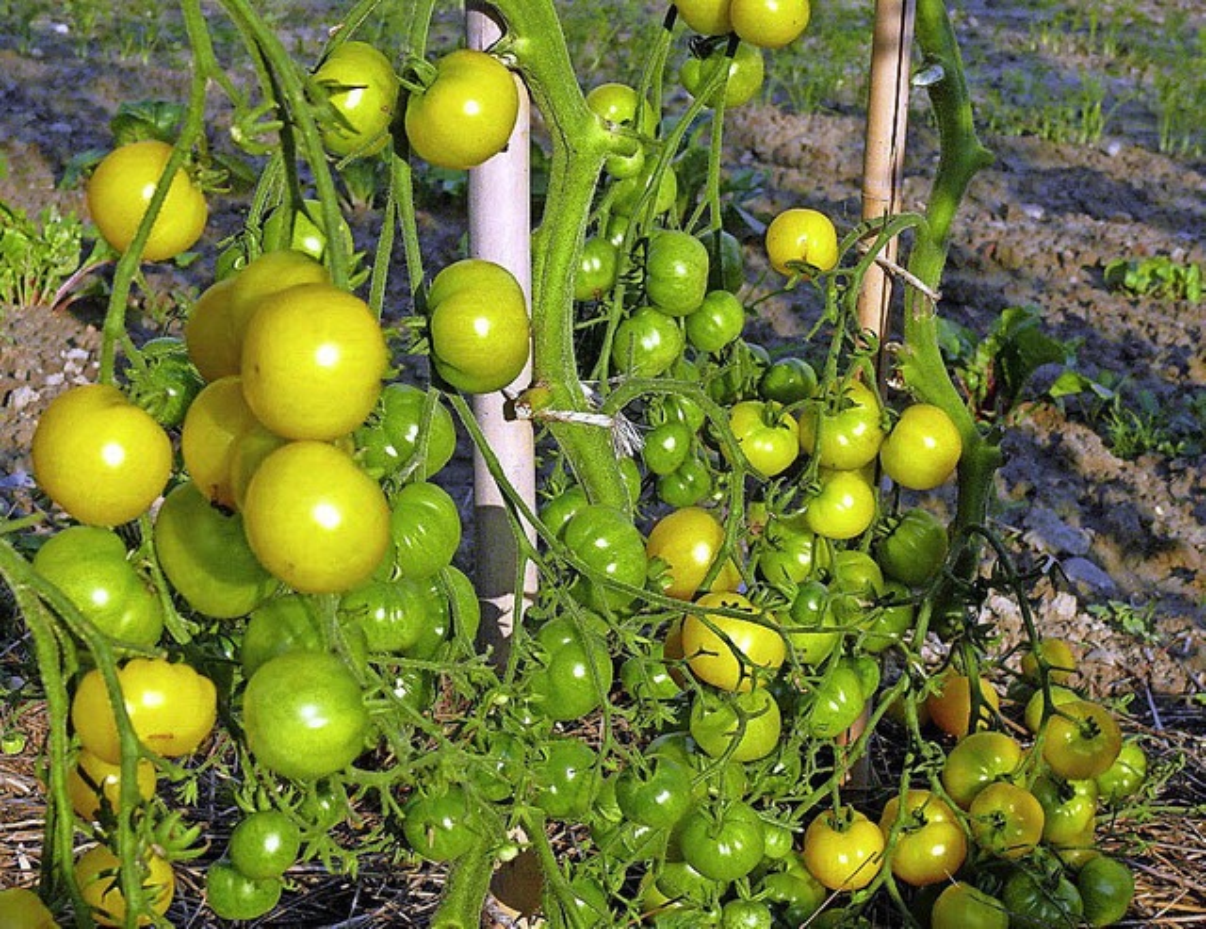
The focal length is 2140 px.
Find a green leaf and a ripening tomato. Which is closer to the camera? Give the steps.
Green leaf: at (1024, 351), depth ≈ 132.6 cm
Ripening tomato: at (313, 362), depth ≈ 71.3 cm
Compare the depths: 71.3 < 132.6
Closer: ripening tomato
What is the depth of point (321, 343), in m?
0.713
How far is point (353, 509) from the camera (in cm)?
72.4
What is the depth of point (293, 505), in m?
0.719
